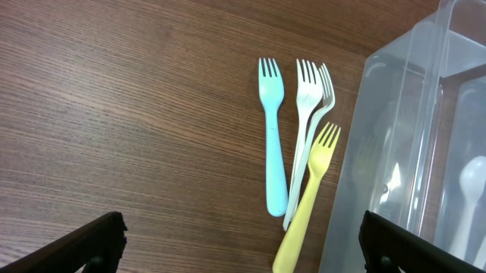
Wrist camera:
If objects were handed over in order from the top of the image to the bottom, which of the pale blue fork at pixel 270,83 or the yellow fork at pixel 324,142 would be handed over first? The pale blue fork.
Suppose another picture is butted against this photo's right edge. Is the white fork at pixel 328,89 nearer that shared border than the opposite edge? Yes.
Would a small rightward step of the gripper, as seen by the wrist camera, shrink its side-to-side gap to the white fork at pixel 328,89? Yes.
